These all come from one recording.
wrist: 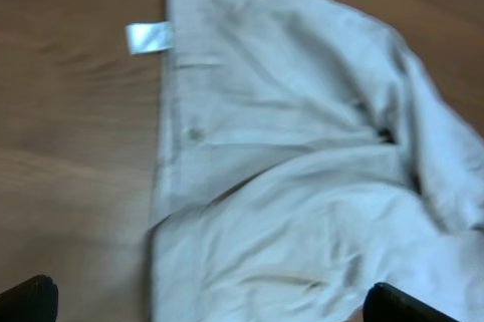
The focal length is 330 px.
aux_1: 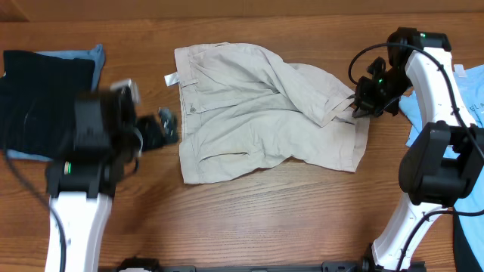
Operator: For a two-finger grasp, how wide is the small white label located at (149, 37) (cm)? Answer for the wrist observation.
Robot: 4.8 cm.
